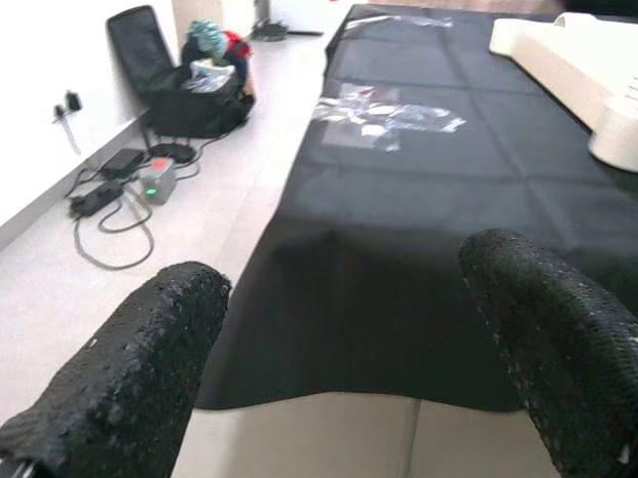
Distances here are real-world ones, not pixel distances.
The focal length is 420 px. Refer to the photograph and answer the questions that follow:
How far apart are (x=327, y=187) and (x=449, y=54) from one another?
1.384 feet

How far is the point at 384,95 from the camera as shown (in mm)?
451

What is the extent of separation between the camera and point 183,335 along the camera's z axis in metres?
0.076

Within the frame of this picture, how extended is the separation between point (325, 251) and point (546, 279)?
20.1cm

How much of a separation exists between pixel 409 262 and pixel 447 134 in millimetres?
171

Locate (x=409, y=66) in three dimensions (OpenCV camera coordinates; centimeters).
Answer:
(11.8, -22.7, 54.5)

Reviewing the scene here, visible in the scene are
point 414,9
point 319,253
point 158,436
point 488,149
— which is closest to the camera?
point 158,436

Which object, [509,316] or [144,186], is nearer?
[509,316]

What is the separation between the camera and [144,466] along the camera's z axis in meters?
0.065

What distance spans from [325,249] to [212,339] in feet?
0.597

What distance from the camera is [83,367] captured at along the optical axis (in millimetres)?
61

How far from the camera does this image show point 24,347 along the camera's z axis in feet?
3.095

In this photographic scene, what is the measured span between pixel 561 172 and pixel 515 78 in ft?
0.842

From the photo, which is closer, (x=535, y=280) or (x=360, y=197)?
(x=535, y=280)

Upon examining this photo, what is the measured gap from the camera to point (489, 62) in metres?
0.579

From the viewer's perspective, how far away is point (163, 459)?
70mm

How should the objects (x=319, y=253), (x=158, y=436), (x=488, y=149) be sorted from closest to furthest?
(x=158, y=436) → (x=319, y=253) → (x=488, y=149)

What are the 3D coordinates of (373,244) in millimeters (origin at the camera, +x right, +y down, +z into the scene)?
(33, 4, 258)

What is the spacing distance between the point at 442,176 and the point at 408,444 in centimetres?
64.8

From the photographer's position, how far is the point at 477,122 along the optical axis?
1.304ft

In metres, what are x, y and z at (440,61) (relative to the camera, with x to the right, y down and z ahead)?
(0.166, -0.245, 0.572)

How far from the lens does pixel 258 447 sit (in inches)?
31.23

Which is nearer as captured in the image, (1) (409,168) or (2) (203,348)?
(2) (203,348)
